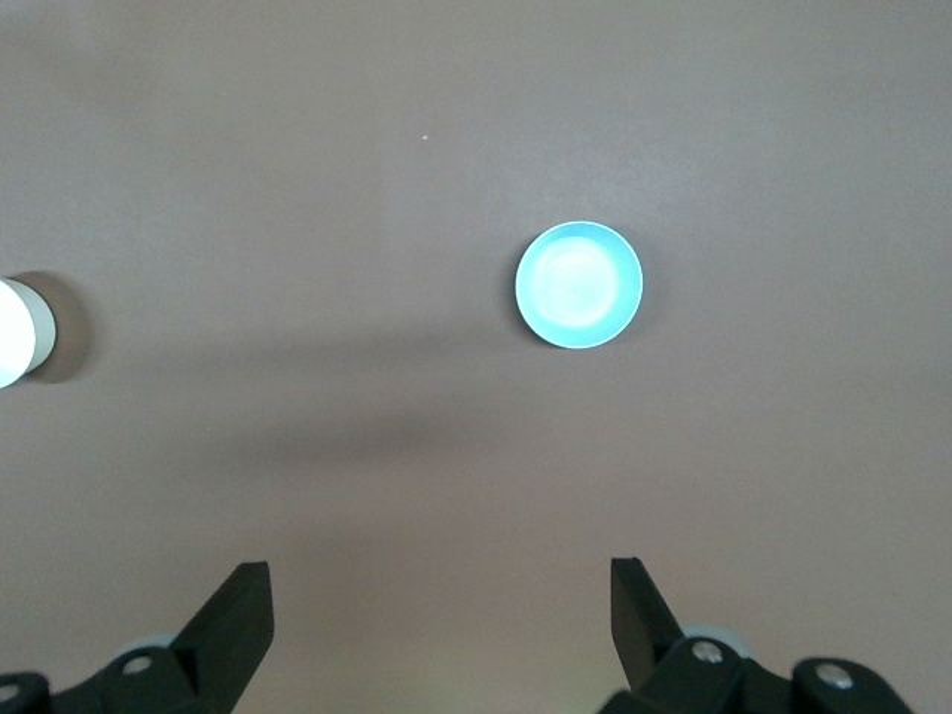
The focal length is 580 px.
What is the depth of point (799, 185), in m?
0.56
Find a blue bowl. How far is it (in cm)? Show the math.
Position in the image: (579, 284)
Endpoints: (515, 285), (643, 285)
Span in pixels = 643 − 515 = 128 px
Real span ≈ 12.2 cm
Distance from the camera = focal length × real span ÷ span in pixels = 580 × 12.2 ÷ 128 = 55.3 cm
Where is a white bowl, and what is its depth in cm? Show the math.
Position in the image: (12, 332)
Endpoints: (29, 286), (29, 374)
Span in pixels = 374 − 286 = 88 px
Real span ≈ 8.8 cm
Distance from the camera = focal length × real span ÷ span in pixels = 580 × 8.8 ÷ 88 = 58.0 cm
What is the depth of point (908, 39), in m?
0.53
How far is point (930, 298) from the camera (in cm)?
57.3
